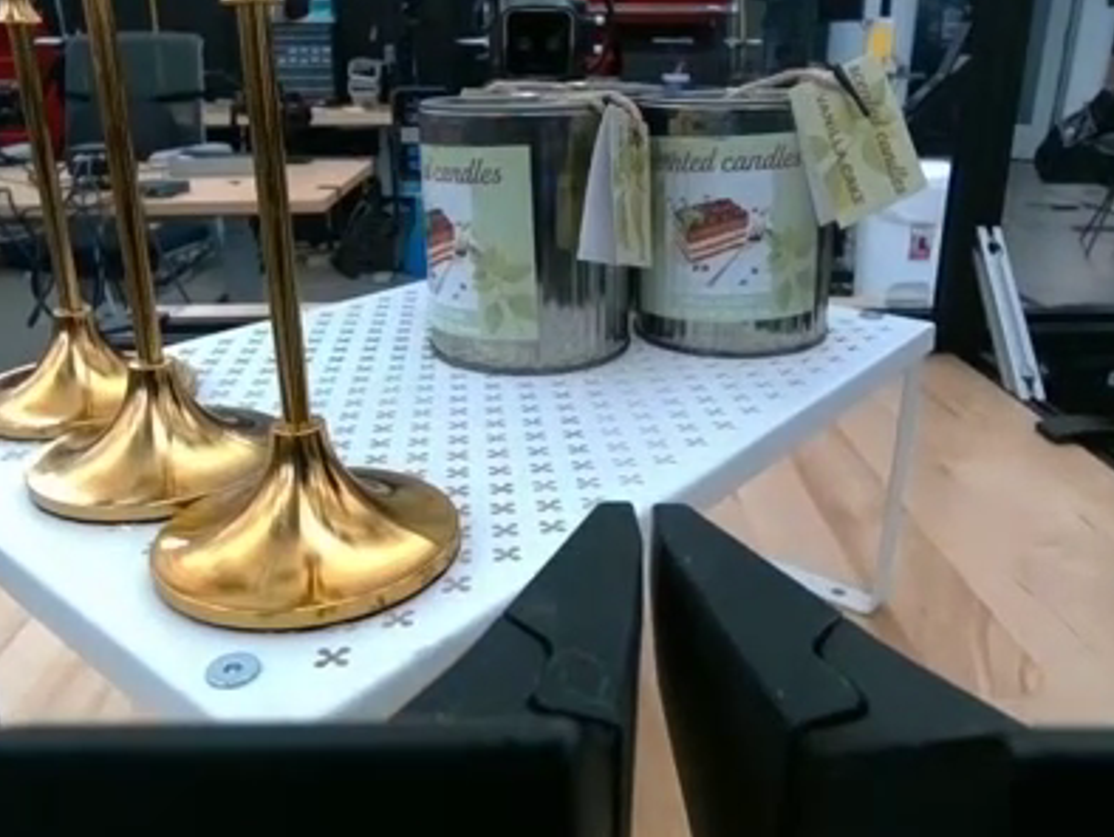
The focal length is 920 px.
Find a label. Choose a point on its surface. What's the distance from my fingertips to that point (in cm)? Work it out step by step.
Where the fingertips would meet: at (649, 554), depth ≈ 11.0 cm
Label: at (479, 176), depth ≈ 29.8 cm
Ahead = object depth - fingertip depth = 29.8 - 11.0 = 18.8 cm
Right of the fingertips ≈ -3.8 cm
Down from the fingertips ≈ -9.0 cm
Total distance = √(ahead² + right² + down²) = √(18.8² + (-3.8)² + (-9.0)²) = 21.2 cm
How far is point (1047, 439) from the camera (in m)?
0.61
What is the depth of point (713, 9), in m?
4.44
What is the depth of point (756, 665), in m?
0.07
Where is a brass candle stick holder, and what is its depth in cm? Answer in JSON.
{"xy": [309, 549], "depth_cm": 18.3}
